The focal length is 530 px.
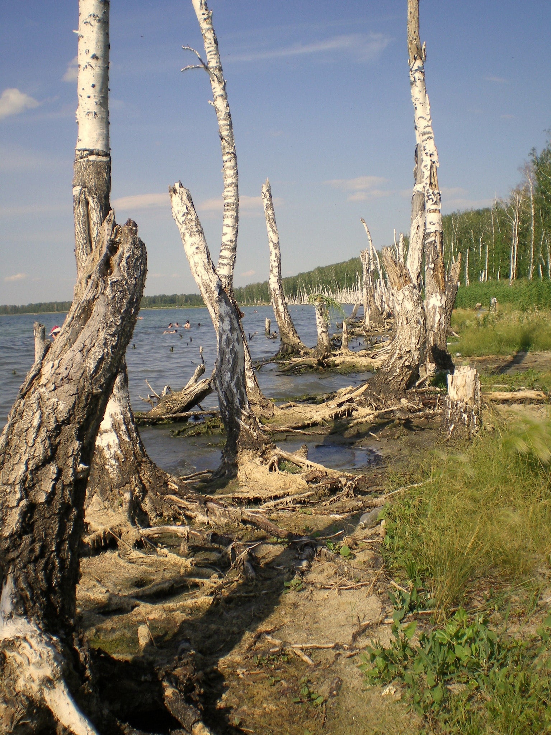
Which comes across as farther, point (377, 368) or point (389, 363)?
point (377, 368)

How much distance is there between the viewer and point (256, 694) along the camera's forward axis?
2551 millimetres

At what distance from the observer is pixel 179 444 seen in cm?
885

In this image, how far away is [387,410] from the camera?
910 centimetres

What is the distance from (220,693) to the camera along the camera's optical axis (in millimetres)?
2572

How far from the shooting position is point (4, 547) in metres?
2.14

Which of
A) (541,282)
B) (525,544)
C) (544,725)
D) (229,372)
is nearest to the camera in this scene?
(544,725)

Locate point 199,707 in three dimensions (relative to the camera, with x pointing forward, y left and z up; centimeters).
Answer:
(242, 35, -156)

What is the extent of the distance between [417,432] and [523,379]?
11.3 feet

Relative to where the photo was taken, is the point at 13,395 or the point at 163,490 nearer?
the point at 163,490

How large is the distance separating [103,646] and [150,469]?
7.60 feet

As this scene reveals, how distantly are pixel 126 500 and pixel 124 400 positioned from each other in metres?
0.94

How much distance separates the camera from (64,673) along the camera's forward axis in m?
2.03

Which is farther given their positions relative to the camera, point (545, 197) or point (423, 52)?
point (545, 197)

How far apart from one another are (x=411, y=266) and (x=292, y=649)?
36.2 feet

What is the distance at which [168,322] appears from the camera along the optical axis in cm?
6831

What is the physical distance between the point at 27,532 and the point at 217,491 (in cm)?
390

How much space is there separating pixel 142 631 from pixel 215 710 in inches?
27.8

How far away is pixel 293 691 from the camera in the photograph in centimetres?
254

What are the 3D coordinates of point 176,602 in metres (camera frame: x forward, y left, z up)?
(3.43, 0.65, -1.53)

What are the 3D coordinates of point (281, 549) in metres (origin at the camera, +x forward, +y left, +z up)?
(4.19, -0.04, -1.45)

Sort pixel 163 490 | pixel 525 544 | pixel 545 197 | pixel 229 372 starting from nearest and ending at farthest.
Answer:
pixel 525 544 < pixel 163 490 < pixel 229 372 < pixel 545 197

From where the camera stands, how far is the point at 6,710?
1.89 metres
